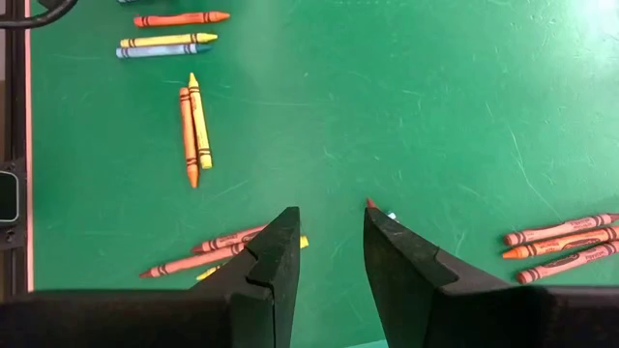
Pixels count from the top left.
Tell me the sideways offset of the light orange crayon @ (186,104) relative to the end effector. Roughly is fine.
left 0.12 m
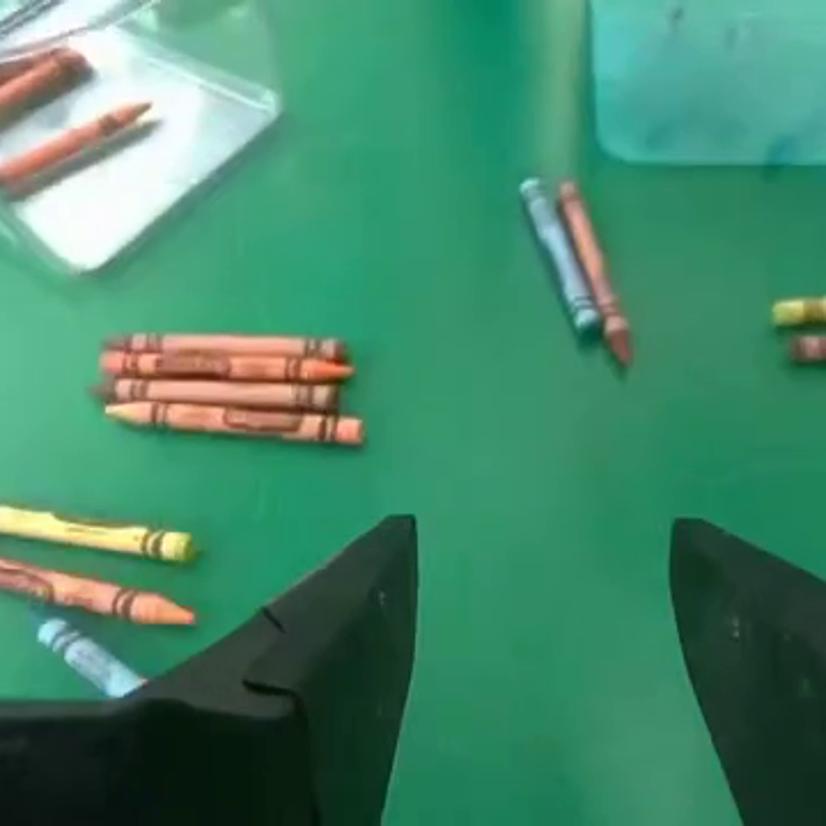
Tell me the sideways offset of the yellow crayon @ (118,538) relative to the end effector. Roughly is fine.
left 0.12 m
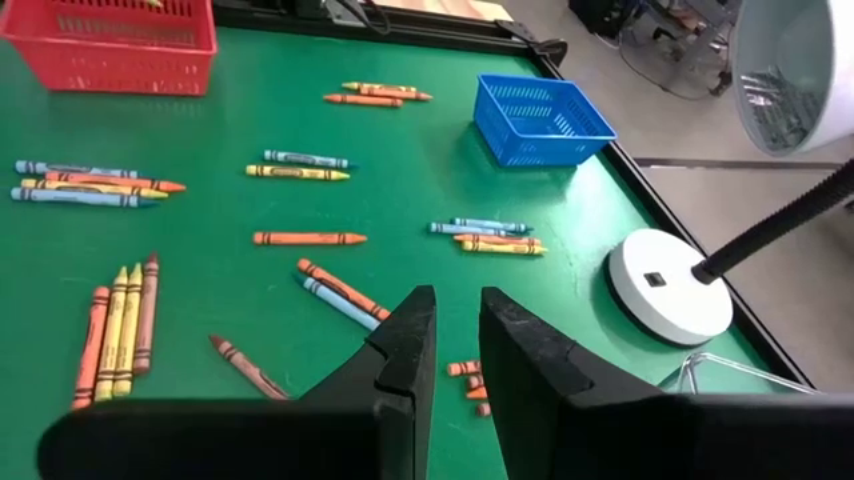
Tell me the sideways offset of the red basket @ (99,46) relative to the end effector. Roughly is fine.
left 0.28 m
